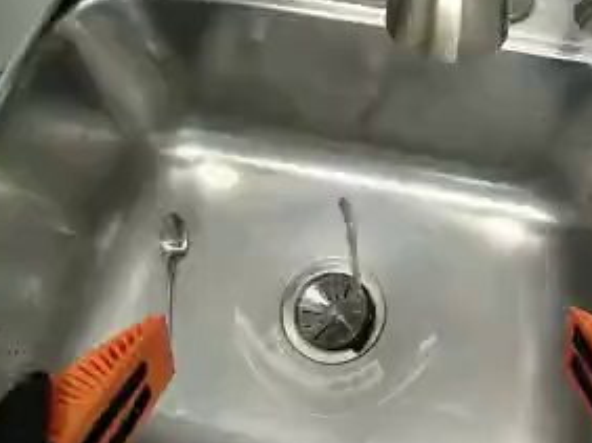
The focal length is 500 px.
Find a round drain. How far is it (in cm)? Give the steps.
Location: (332, 320)
Edge pixels: (286, 289), (375, 337)
Apparent size = sqrt((375 - 286)^2 + (337 - 289)^2) = 101 px
Physical size: about 11.1 cm
Distance = focal length * physical size / apparent size = 500 * 11.1 / 101 = 55.0 cm
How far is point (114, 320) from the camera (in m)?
0.520
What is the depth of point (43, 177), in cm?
43.9
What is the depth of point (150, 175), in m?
0.571
